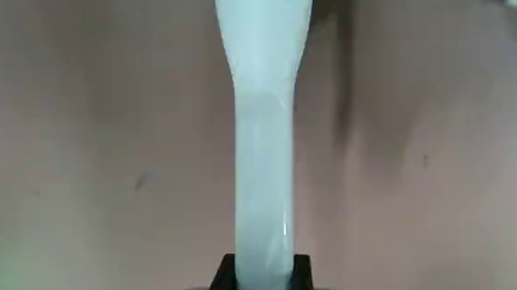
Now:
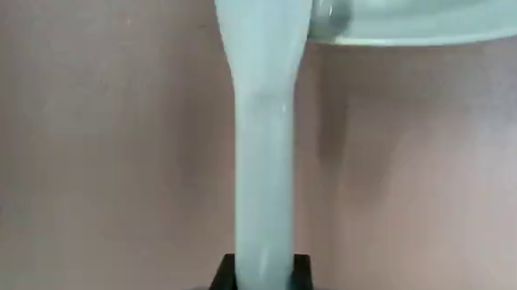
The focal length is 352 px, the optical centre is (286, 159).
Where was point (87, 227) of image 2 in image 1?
[222, 198]
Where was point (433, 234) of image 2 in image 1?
out of view
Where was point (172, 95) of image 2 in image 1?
[324, 77]
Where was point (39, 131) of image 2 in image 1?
[190, 108]
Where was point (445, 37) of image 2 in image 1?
out of view
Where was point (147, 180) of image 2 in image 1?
hidden
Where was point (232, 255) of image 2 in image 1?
on the gripper
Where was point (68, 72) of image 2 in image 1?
hidden
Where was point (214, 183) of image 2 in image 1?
[349, 161]
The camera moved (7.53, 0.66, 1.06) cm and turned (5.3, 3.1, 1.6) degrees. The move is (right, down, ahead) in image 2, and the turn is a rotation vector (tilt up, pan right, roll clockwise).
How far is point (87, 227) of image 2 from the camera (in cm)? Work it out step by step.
Same point in image 1: (222, 198)
Lens distortion: small
Corrected for the turn = (222, 198) rotated by (-5.3, -3.1, -1.6) degrees = (203, 234)
Disparity in x = 203 − 87 = 116 px
Pixels from centre = 203 − 286 = -83 px
Depth = (focal length × move right − pixels from centre × move ahead) / disparity = (352 × 7.53 − (-83) × 1.06) / 116 = (2650.56 − (-87.98)) / 116 = 2738.54 / 116 = 23.6 cm
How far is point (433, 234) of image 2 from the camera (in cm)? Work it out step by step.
Same point in image 1: out of view, so can't triangulate
Depth by eye ≈ 24.1 cm
